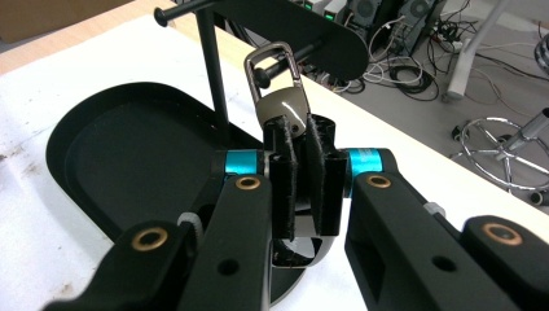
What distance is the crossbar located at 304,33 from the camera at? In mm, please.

The range from the camera to the crossbar located at 304,33 is 123 mm.

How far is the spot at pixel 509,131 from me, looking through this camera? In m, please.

The spot at pixel 509,131 has a depth from the camera of 1.189 m.

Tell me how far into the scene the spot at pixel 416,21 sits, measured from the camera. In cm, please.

Measured from the camera, the spot at pixel 416,21 is 132.0 cm away.

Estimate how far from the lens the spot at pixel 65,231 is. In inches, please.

The spot at pixel 65,231 lies at roughly 10.2 in from the camera.

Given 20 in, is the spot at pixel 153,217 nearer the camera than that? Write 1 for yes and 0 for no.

1

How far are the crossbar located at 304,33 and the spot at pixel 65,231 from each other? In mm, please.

Taking depth into account, the crossbar located at 304,33 and the spot at pixel 65,231 are 277 mm apart.

